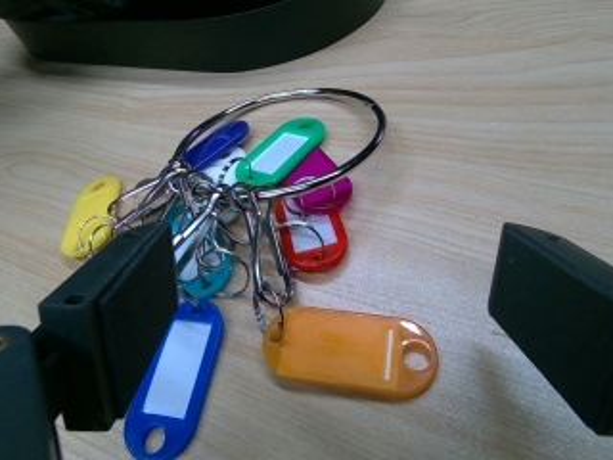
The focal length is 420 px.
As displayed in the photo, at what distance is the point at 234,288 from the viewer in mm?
139

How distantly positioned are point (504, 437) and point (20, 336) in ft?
0.335

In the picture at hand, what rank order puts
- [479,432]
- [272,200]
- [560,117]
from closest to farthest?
[479,432]
[272,200]
[560,117]

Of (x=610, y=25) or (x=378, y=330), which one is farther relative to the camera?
(x=610, y=25)

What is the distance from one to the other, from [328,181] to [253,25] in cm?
11.6

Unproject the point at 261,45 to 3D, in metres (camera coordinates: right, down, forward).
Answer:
(-0.023, -0.095, 0.213)

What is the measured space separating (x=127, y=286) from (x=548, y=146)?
14.7 centimetres

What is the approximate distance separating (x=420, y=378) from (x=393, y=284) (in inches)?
1.19

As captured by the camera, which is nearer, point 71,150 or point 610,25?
point 610,25

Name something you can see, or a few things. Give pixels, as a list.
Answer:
- large steel ring [380,123]

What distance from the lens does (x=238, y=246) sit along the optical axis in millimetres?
149

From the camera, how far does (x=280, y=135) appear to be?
17.6 cm

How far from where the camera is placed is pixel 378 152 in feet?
0.542

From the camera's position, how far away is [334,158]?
0.552 feet

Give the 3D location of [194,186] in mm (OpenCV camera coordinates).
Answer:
(-39, -15, 143)

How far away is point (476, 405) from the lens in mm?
103

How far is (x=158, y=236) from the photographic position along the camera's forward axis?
0.288 feet

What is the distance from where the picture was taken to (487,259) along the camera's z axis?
0.127 metres
